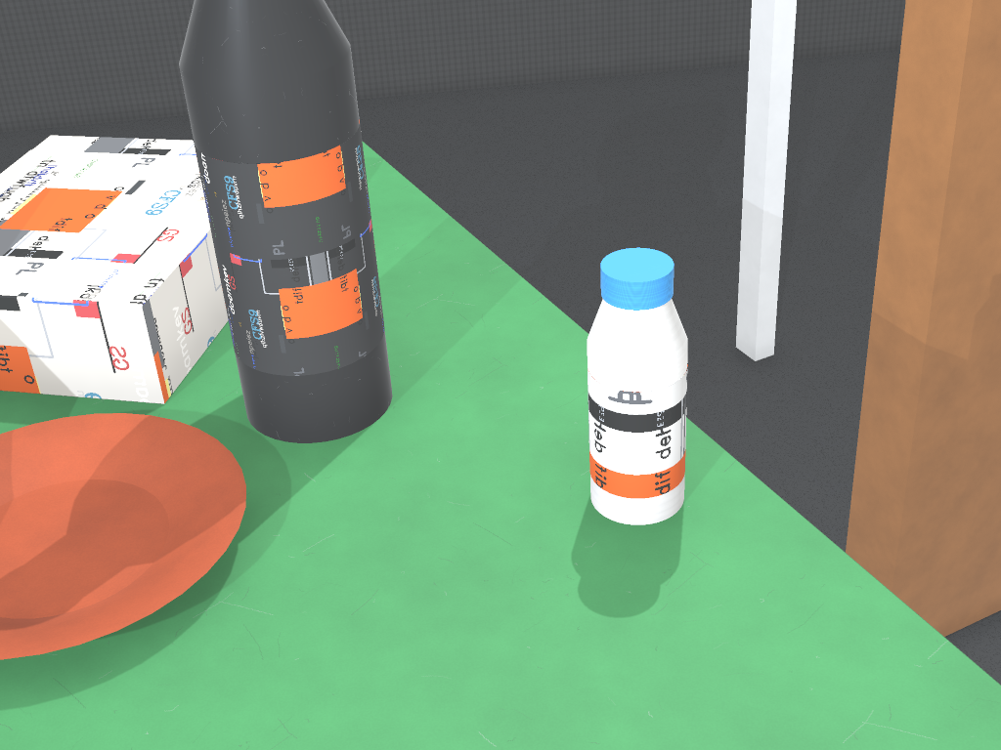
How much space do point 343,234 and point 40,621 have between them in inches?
8.39

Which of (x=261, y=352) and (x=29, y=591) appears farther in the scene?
(x=261, y=352)

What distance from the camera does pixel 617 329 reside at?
54.5 centimetres

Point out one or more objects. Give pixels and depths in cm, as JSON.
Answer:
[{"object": "bottle", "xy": [637, 391], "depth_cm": 55.2}]

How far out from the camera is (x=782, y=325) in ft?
8.029

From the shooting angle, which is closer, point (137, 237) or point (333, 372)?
point (333, 372)

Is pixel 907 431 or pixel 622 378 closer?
pixel 622 378

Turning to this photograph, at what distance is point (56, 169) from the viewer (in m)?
0.814

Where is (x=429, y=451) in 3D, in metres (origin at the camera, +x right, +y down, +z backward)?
(-0.035, 0.037, -0.646)

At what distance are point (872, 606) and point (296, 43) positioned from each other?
334mm

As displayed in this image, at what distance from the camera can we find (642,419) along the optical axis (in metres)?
0.559

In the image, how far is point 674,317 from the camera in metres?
0.550

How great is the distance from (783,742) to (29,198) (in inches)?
21.17

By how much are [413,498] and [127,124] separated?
3.110 m

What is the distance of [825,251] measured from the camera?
2680mm

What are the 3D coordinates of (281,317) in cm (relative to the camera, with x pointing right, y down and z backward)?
(-10.3, -2.7, -61.9)

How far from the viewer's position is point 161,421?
0.650m

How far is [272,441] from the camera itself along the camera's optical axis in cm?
66.1
